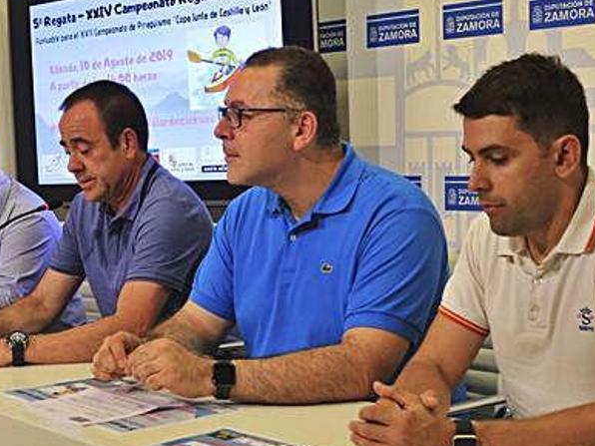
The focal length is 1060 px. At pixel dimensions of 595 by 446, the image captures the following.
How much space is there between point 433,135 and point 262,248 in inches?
39.0

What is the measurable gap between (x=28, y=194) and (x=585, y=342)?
2.01m

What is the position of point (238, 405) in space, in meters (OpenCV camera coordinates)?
(-0.10, 0.32, 1.87)

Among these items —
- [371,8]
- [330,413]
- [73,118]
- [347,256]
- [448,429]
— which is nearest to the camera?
[448,429]

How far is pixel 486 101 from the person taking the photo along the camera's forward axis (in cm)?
170

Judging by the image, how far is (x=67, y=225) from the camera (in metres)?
2.87

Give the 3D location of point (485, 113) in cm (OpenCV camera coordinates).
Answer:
(30, -18, 170)

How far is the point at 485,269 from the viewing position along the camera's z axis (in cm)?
184

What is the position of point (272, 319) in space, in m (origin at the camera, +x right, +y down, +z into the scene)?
(-0.05, 0.20, 2.24)

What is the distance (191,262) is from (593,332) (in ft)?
3.92

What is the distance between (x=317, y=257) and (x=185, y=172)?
165 centimetres

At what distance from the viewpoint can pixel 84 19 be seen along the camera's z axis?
4112 mm

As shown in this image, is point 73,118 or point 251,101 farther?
point 73,118

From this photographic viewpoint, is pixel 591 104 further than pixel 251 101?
Yes

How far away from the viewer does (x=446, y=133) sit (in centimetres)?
306

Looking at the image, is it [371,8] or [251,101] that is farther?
[371,8]

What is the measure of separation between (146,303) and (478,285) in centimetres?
94

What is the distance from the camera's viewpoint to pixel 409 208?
6.93ft

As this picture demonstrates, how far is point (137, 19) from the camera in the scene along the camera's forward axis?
3.89 m

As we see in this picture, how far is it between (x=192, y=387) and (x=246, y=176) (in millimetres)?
546

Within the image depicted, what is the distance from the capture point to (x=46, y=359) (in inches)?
90.2

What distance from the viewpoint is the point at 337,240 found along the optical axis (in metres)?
2.15

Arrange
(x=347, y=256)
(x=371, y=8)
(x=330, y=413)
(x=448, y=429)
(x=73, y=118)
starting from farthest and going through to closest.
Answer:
1. (x=371, y=8)
2. (x=73, y=118)
3. (x=347, y=256)
4. (x=330, y=413)
5. (x=448, y=429)
